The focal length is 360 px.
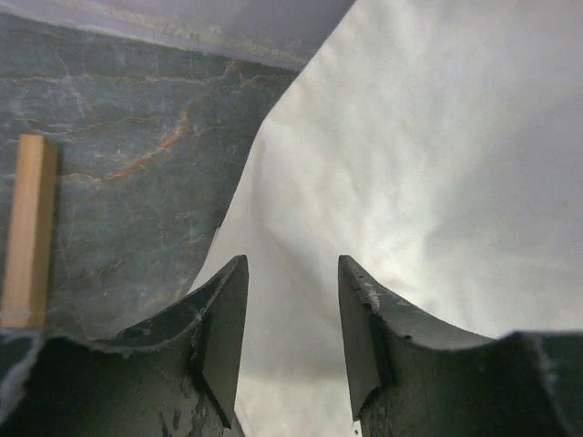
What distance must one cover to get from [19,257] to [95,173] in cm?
6.9

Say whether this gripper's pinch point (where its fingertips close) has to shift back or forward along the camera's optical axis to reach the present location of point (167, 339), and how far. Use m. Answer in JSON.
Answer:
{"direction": "back", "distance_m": 0.079}

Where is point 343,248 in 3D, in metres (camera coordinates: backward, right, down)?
(-0.176, 0.023, 0.015)

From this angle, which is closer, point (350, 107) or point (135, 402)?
point (135, 402)

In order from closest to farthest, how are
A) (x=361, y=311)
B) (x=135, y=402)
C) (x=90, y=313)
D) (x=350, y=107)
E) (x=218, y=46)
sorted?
(x=135, y=402)
(x=361, y=311)
(x=350, y=107)
(x=90, y=313)
(x=218, y=46)

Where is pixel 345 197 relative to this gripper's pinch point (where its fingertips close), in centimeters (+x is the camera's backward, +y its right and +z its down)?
(-2.9, 2.7, -3.0)

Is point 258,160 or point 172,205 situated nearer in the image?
point 258,160

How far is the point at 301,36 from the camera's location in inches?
10.94

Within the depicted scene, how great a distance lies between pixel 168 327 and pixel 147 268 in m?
0.169

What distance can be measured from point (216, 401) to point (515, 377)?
0.077 m

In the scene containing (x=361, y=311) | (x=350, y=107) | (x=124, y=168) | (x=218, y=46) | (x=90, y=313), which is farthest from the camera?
(x=218, y=46)

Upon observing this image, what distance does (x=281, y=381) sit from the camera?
18.5 cm

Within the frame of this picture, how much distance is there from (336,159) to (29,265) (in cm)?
17.8

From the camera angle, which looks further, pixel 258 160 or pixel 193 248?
pixel 193 248

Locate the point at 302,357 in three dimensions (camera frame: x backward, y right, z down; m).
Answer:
(-0.177, 0.003, 0.070)

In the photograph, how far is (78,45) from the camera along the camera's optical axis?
0.835 feet

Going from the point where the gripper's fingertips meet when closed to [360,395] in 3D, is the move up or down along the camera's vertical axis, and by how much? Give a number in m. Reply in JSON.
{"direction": "down", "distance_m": 0.032}

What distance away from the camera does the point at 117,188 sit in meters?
0.239

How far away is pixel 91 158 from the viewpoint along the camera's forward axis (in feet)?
0.782

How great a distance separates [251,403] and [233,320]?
104mm

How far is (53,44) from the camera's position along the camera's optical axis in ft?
0.818

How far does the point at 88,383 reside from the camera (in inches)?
1.63

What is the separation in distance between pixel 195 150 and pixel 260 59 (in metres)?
0.098

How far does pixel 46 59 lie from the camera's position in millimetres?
245

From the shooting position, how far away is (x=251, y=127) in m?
0.278

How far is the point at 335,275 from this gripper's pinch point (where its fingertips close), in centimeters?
3.0

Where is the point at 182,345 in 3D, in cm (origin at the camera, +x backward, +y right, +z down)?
(-6.6, -2.1, 2.4)
